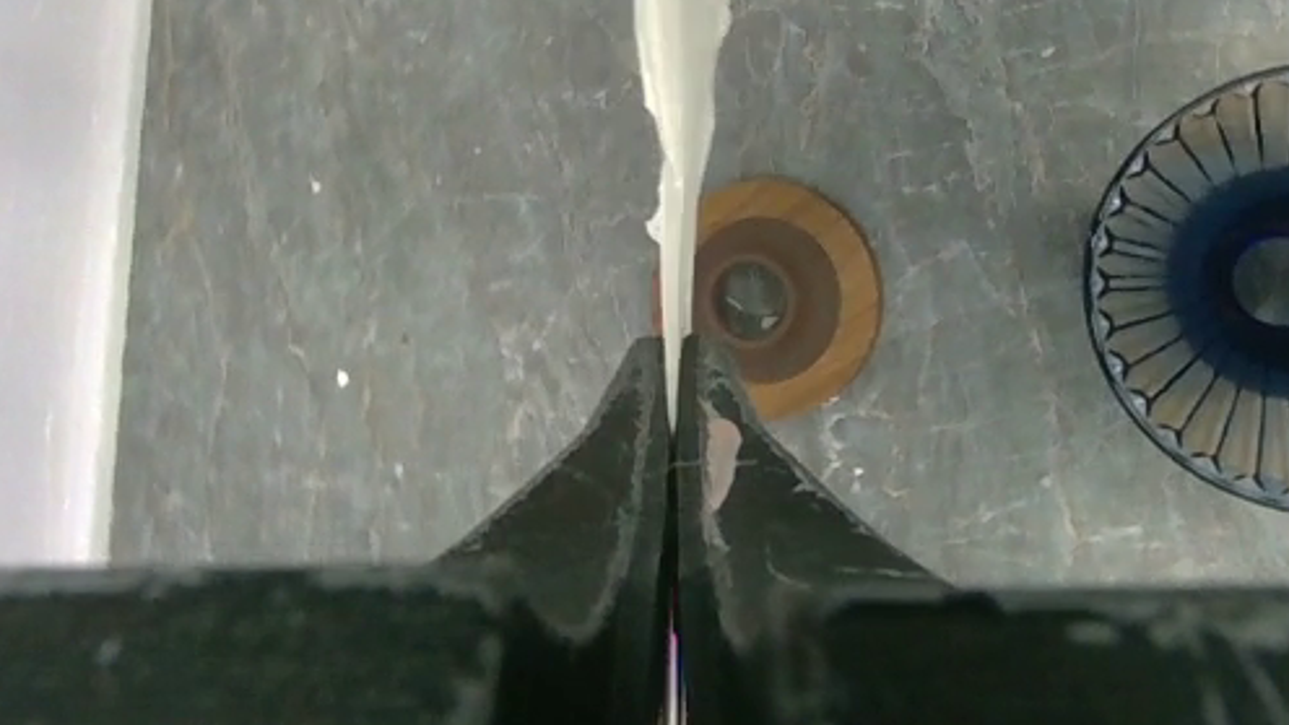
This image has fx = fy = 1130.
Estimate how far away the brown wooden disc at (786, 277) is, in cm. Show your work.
Physical size ~ 9.8 cm
Edges: (786, 180), (786, 417)
Size in pixels = 417 - 180 = 237 px
Depth = focal length * physical size / size in pixels = 1130 * 9.8 / 237 = 46.7 cm
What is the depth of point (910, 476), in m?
0.459
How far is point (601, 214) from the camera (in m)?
0.514
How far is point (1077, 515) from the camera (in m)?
0.435
